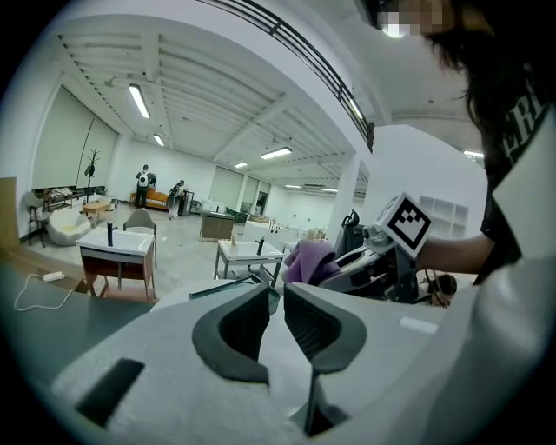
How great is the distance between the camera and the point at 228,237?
131.38 inches

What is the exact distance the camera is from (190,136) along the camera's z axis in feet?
10.814

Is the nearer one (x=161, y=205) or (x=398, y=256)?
(x=398, y=256)

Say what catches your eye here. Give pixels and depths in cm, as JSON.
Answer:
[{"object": "cloth", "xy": [307, 260], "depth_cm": 17.7}]

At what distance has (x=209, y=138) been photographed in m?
3.348

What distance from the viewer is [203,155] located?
4.466 metres

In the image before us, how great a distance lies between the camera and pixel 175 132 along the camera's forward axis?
9.876ft

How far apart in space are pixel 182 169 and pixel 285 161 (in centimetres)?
390.4

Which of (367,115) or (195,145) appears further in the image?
(195,145)

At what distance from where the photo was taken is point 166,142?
11.463ft

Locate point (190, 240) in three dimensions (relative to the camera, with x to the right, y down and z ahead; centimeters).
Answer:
(-210.6, 49.3, 280.7)

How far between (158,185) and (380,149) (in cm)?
721.9

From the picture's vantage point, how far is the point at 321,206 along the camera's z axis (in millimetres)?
4916

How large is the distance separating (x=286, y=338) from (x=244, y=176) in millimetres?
5097

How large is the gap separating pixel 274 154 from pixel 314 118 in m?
1.439

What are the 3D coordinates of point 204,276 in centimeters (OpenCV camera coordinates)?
(-112.7, 87.4, 176.9)

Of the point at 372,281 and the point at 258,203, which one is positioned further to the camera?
the point at 258,203

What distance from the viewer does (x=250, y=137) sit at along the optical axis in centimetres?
304.0
